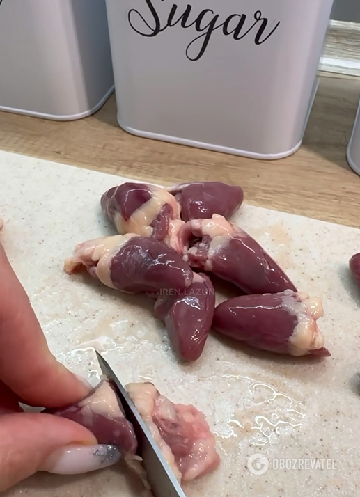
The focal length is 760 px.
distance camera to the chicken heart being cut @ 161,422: 0.20 m
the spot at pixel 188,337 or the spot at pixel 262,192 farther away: the spot at pixel 262,192
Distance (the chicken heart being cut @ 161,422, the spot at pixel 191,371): 0.02 m
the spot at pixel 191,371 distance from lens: 0.22 m
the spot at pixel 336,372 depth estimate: 0.22 m
